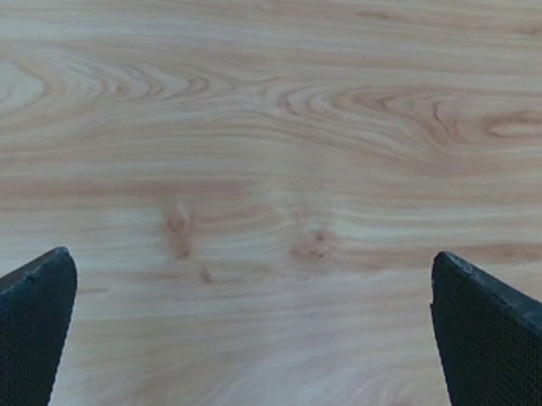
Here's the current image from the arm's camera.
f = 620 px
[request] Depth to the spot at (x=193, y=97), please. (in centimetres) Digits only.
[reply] 40
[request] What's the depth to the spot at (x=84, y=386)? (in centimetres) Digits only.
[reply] 35
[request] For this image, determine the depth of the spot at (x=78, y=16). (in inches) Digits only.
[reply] 15
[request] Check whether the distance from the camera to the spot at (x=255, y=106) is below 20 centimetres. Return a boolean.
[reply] false
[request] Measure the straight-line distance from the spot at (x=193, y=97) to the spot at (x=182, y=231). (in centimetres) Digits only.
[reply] 9
